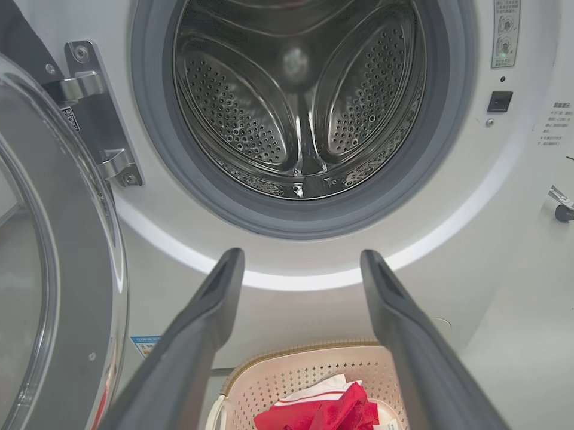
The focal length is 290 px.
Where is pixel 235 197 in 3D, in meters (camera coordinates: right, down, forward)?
(-0.059, -0.019, 0.347)

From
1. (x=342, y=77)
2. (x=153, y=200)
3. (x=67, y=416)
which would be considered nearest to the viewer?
(x=67, y=416)

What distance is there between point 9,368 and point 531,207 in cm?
50.1

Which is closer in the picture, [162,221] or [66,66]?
[66,66]

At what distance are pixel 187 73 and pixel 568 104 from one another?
614 millimetres

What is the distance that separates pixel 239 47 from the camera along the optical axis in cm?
58.2

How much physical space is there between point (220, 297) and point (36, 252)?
192mm

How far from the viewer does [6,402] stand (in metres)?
0.177

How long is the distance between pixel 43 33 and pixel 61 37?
1.3 centimetres

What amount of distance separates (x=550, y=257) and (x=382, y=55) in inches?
27.73

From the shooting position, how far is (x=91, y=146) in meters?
0.269

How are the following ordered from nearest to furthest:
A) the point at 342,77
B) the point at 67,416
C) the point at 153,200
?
the point at 67,416 → the point at 153,200 → the point at 342,77

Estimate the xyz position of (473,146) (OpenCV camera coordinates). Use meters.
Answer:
(0.202, -0.075, 0.305)

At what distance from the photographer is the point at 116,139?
296 mm

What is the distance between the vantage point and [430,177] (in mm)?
325

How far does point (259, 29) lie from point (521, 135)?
474 millimetres

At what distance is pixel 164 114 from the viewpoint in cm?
29.1

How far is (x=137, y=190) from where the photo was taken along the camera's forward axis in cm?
33.2

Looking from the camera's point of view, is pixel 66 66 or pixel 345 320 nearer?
pixel 66 66

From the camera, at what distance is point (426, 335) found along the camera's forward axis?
63 millimetres

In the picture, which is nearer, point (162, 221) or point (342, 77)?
point (162, 221)

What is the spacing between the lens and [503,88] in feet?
0.896

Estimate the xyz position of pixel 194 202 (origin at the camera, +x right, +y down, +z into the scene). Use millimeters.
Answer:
(-105, -13, 342)
